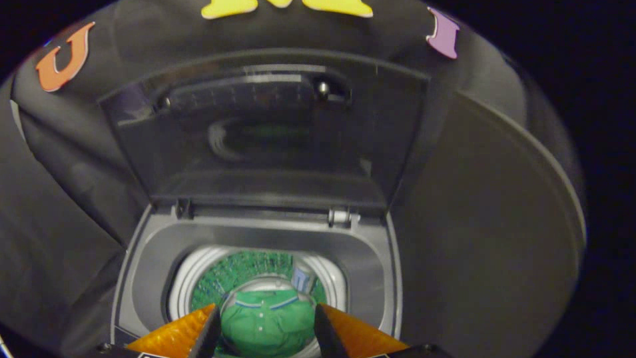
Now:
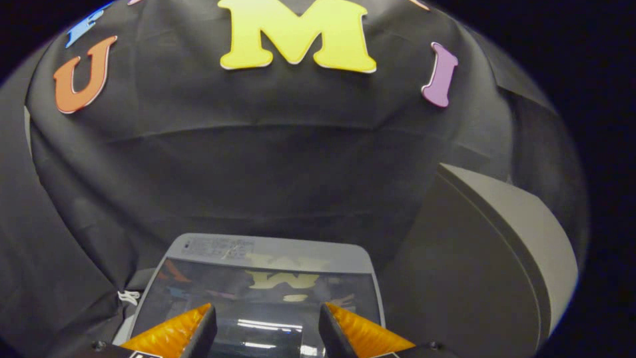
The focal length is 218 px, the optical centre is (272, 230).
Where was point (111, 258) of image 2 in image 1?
[116, 216]
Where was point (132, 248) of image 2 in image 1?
[136, 202]
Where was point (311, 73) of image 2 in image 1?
[301, 15]
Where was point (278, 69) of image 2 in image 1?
[265, 14]
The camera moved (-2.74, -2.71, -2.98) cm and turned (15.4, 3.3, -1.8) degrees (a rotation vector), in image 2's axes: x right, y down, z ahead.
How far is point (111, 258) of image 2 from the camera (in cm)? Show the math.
In image 1: (116, 216)
Lens distortion: too large to triangulate
Depth: about 81.3 cm
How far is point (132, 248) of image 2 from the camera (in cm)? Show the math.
In image 1: (136, 202)
Lens distortion: too large to triangulate
Depth: about 82.9 cm
